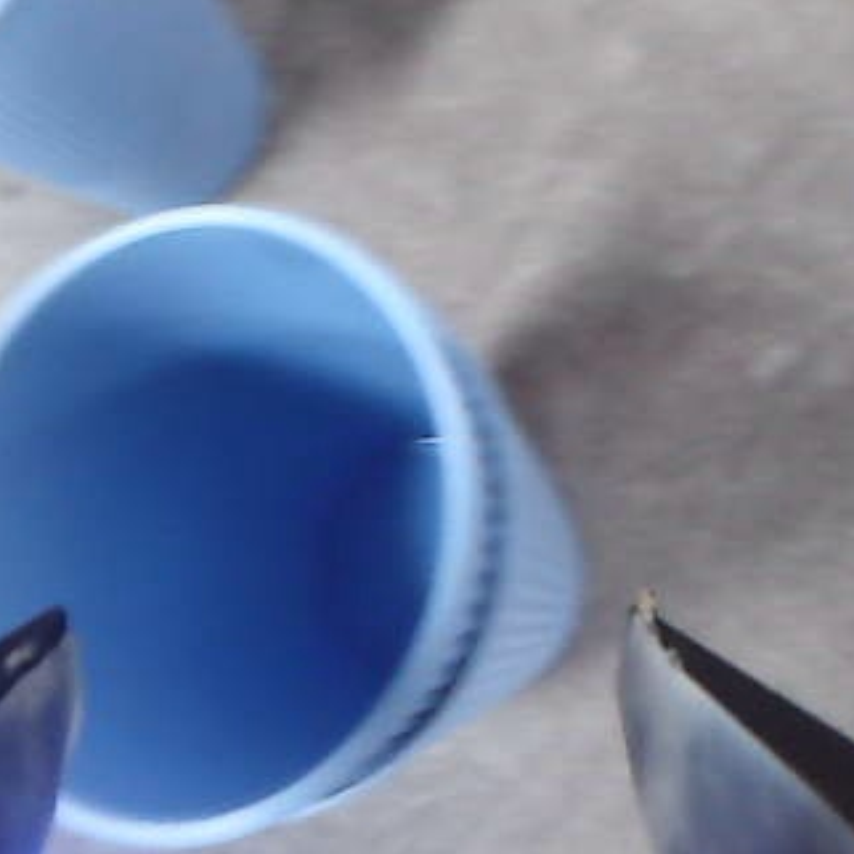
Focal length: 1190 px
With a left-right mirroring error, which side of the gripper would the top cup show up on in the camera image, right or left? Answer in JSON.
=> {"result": "right"}
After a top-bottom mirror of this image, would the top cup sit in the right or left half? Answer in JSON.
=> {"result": "left"}
